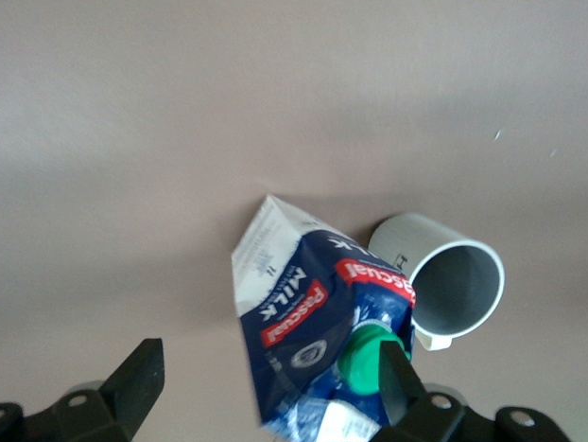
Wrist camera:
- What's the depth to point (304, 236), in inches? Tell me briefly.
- The distance between the lens and point (304, 236) is 9.0 inches.
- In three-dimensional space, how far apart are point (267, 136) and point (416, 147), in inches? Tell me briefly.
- The Euclidean distance from point (267, 136) to point (416, 147) measures 5.6 inches.
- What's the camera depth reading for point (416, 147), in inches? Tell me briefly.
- Measured from the camera, point (416, 147) is 13.6 inches away.
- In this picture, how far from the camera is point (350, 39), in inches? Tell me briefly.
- The camera depth at point (350, 39) is 12.3 inches.
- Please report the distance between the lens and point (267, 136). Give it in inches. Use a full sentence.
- From the viewpoint of this photo, point (267, 136) is 12.8 inches away.
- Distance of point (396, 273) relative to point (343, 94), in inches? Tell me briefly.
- Between point (343, 94) and point (396, 273), the distance is 7.5 inches.
